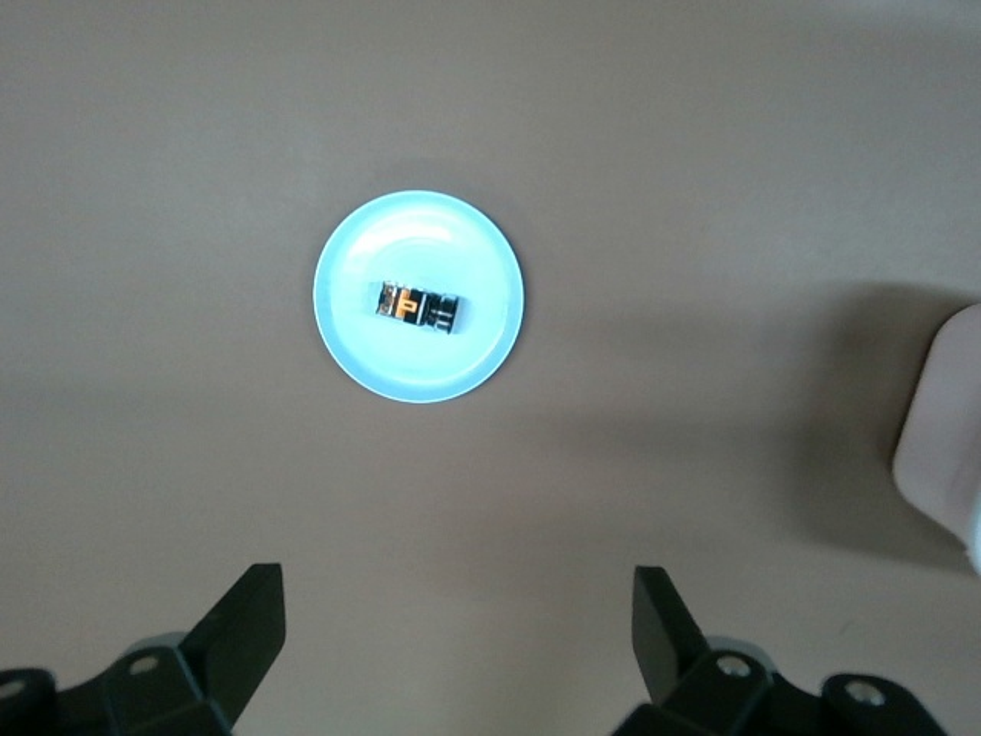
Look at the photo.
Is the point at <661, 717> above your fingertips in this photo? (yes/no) no
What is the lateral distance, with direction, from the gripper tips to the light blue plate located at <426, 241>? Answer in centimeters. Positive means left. +5.1
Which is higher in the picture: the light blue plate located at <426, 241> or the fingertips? the light blue plate located at <426, 241>
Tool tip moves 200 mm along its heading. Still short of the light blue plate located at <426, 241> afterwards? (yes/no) yes
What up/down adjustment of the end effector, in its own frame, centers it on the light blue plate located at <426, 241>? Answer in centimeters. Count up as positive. +14.7
